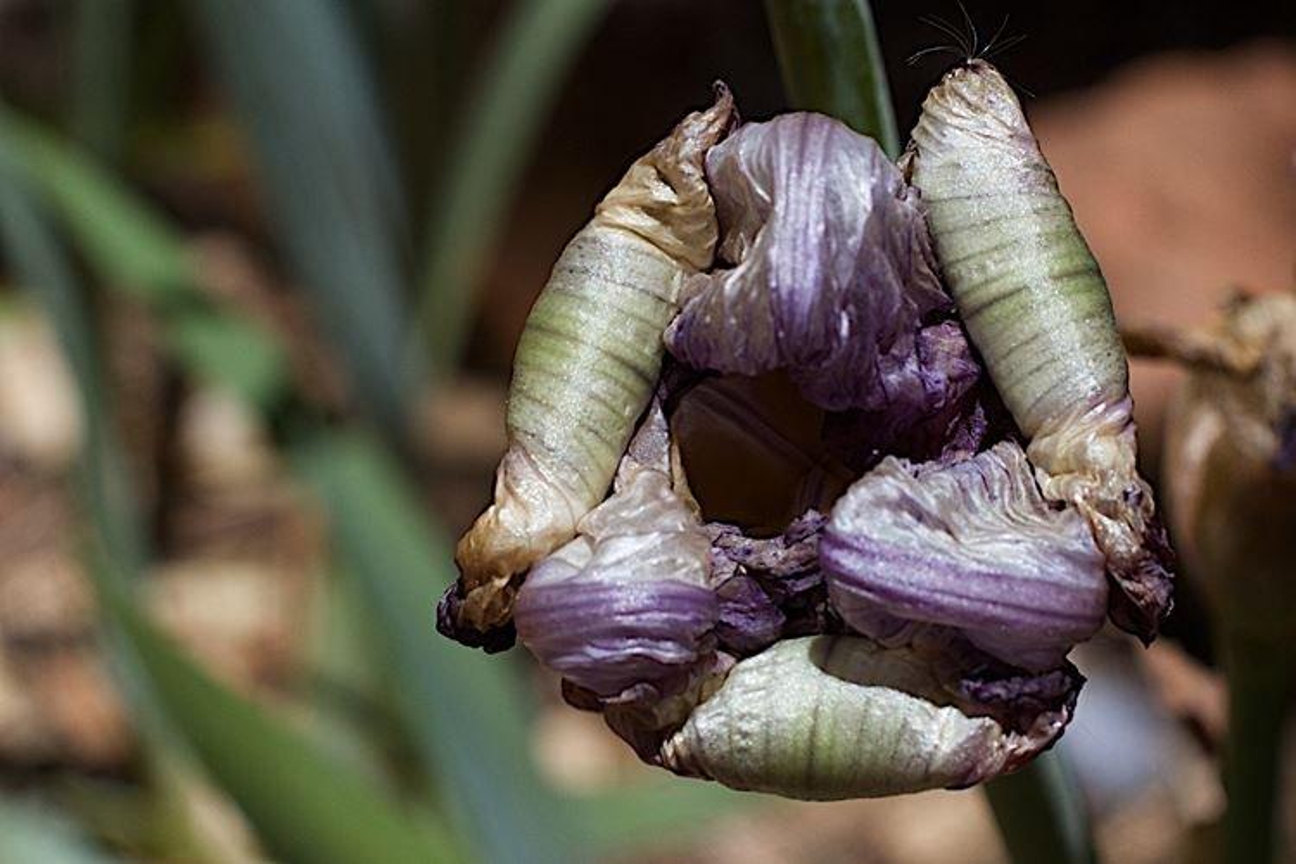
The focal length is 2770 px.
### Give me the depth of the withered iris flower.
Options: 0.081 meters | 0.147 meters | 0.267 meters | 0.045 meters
0.147 meters

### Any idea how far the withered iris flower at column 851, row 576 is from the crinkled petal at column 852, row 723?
0.008 meters.

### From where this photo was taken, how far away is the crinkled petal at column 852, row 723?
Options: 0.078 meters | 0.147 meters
0.147 meters

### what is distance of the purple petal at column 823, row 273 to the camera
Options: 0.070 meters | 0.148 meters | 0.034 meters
0.148 meters

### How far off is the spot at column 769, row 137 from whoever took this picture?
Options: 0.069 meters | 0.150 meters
0.150 meters

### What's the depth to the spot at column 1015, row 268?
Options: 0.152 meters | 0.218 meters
0.152 meters

